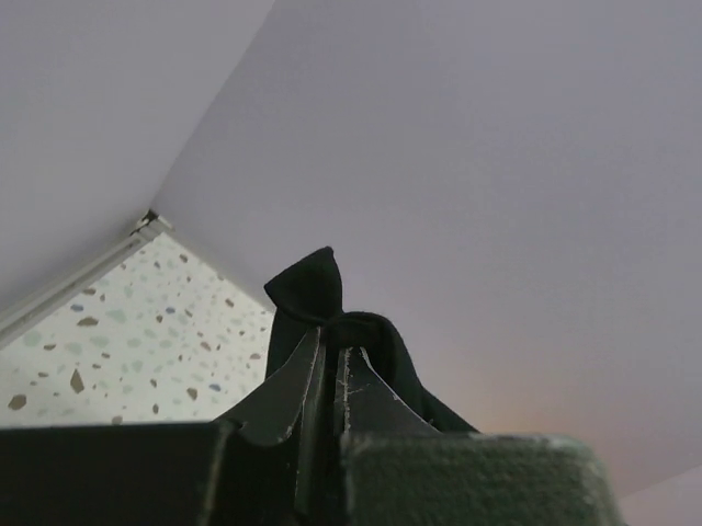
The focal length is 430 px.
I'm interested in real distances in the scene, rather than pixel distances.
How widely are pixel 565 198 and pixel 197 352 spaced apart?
2.062ft

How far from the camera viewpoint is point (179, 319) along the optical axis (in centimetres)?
68.0

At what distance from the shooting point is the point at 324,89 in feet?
2.16

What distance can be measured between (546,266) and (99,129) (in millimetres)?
681

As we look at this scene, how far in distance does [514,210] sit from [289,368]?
0.67m

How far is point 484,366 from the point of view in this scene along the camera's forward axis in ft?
2.80

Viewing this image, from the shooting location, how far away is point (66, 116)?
377 mm

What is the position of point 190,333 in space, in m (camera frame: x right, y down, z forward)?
(-0.266, 0.106, 0.675)

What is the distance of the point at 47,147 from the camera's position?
384mm

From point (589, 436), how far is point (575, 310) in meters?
0.33

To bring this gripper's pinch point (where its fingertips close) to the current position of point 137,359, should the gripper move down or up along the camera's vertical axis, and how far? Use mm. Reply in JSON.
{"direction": "down", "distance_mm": 106}

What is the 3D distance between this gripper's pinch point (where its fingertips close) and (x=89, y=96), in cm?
38.2

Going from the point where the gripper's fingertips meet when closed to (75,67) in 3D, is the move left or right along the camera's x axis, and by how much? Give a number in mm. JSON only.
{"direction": "left", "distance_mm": 220}

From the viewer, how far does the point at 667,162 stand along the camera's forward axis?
0.63 meters

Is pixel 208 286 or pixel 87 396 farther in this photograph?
pixel 208 286

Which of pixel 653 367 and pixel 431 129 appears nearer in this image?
pixel 431 129

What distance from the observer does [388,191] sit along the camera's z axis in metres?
0.72

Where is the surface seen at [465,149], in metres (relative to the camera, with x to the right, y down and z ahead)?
(0.168, -0.183, 0.667)

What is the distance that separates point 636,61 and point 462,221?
323 millimetres

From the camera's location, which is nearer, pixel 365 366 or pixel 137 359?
pixel 365 366

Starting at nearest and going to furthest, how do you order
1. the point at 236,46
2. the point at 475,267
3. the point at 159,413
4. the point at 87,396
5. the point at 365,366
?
the point at 365,366 → the point at 87,396 → the point at 159,413 → the point at 236,46 → the point at 475,267

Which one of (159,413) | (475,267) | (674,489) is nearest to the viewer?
(159,413)

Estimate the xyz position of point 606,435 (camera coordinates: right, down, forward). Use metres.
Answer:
(0.522, 0.356, 0.890)

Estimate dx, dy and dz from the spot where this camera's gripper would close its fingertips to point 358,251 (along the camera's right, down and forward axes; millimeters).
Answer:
(8, -52, 630)

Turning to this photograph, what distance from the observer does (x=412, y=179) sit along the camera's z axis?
702 mm

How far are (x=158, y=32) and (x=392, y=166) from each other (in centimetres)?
38.6

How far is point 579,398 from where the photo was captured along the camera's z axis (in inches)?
33.65
